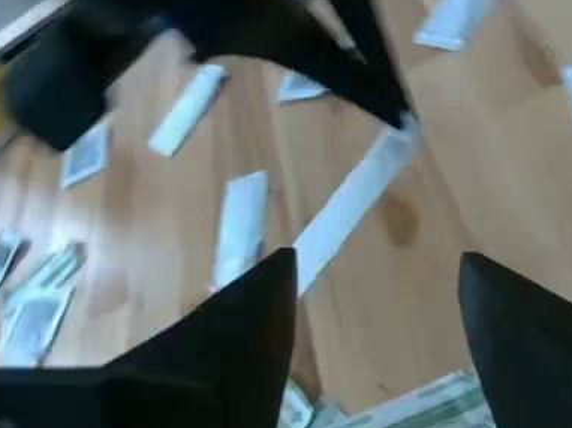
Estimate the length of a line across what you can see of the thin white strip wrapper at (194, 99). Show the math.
Actual size ≈ 9.1 cm
Endpoints: (158, 152), (219, 66)
Size in the image = √((219 - 158)² + (152 - 66)²) = 105 px
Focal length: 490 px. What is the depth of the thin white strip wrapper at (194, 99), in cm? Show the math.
Distance = focal length · actual size / size in the image = 490 · 9.1 / 105 = 42.5 cm
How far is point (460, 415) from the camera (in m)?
0.209
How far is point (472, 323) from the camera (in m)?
0.098
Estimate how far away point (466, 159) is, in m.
0.269
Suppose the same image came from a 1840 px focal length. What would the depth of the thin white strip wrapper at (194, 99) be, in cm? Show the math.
Distance = focal length · actual size / size in the image = 1840 · 9.1 / 105 = 159.5 cm
